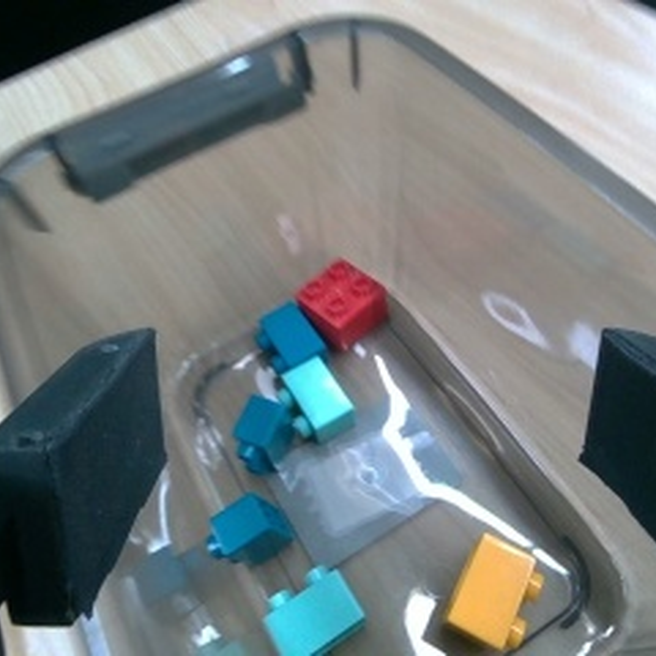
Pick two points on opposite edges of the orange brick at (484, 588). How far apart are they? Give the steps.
Actual span ≈ 2.1 cm
Opposite edges: (459, 578), (520, 603)
Span in the image = √((520 − 459)² + (603 − 578)²) = 66 px
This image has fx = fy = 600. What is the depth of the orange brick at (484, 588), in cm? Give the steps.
Depth = focal length × actual span ÷ span in the image = 600 × 2.1 ÷ 66 = 19.1 cm
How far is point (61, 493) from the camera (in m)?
0.066
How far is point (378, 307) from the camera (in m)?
0.282
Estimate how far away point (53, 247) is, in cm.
20.5
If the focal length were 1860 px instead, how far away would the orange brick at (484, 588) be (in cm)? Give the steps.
Depth = focal length × actual span ÷ span in the image = 1860 × 2.1 ÷ 66 = 59.2 cm
